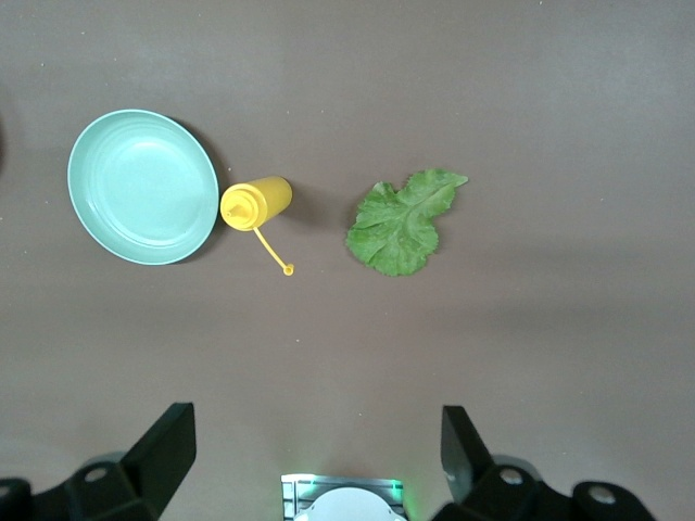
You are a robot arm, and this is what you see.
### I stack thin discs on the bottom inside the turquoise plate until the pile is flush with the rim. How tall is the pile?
2.0 centimeters

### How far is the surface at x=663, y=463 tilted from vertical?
90°

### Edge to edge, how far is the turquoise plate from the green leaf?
16.8 centimeters

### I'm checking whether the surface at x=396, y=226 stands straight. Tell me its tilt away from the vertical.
83°

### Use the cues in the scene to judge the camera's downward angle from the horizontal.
74°

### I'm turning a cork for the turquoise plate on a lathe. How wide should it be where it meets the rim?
18.6 centimeters

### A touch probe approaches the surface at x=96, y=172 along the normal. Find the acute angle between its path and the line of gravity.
18°

